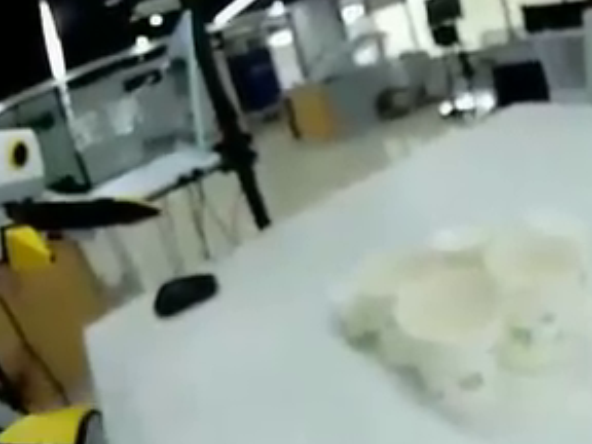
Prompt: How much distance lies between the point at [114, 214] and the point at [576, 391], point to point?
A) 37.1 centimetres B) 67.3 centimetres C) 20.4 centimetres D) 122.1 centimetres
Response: A

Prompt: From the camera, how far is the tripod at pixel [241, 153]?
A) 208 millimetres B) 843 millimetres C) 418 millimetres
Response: B

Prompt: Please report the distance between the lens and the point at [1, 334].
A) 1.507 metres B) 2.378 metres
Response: A

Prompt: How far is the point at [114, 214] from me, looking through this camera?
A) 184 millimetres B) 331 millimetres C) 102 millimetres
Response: B

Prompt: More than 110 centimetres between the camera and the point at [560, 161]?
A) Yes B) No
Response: B

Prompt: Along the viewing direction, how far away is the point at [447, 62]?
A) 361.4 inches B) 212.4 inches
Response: B

